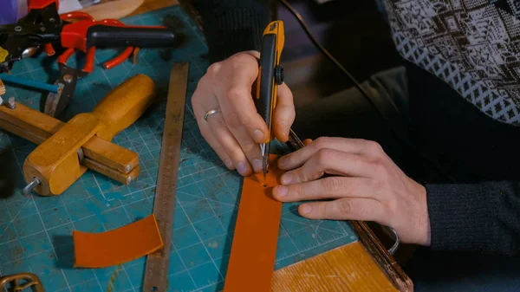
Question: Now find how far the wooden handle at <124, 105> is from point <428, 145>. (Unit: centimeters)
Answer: around 38.2 centimeters

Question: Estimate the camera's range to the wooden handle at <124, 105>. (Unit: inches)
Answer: around 32.6 inches

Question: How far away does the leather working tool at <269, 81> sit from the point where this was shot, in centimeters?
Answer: around 75.1 centimeters

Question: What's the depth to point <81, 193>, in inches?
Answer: around 30.6 inches

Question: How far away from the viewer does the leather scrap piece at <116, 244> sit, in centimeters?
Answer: around 73.2 centimeters

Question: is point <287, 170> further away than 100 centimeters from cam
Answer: no

